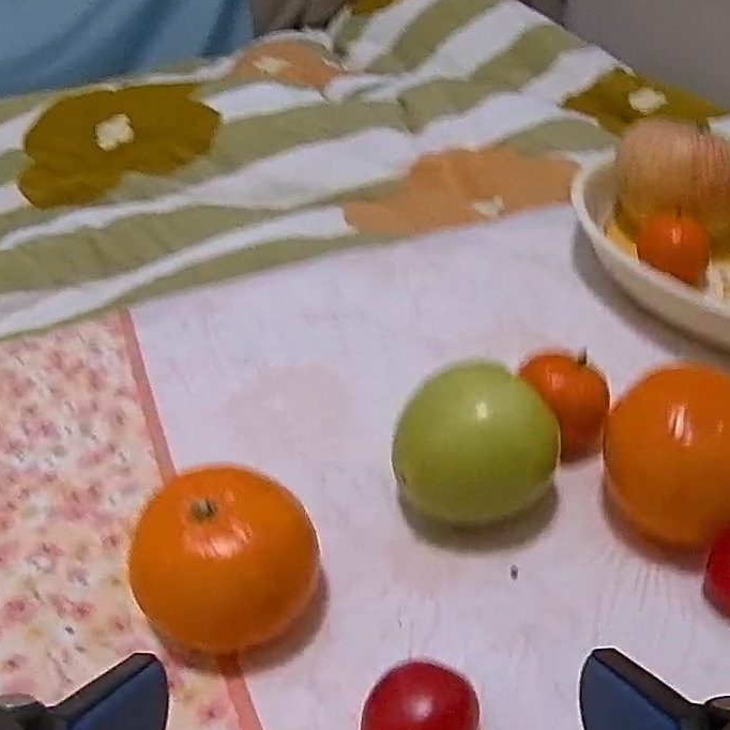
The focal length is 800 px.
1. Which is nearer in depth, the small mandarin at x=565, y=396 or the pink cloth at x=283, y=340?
the small mandarin
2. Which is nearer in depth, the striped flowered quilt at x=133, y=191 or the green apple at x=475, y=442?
the green apple
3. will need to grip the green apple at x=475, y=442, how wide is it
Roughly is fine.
0.06 m
